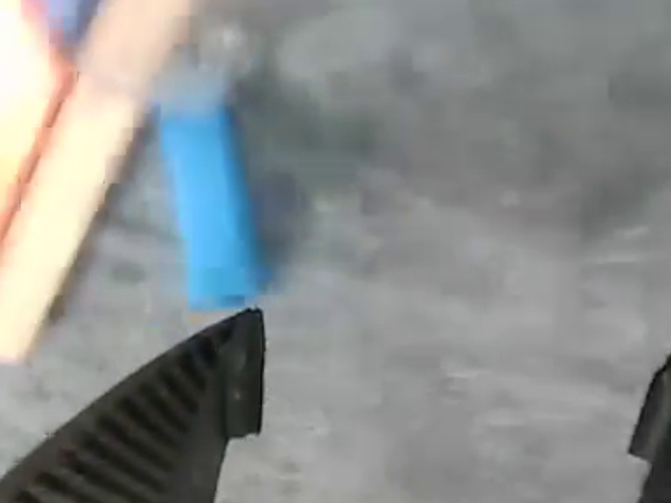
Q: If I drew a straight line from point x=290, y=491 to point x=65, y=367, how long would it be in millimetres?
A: 55 mm
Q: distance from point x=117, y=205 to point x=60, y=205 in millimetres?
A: 10 mm
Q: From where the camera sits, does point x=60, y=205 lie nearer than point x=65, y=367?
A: yes
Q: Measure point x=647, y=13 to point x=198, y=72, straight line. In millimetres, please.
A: 68 mm
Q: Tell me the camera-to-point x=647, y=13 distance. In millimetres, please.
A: 116 mm
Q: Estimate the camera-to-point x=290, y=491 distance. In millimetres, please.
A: 174 mm
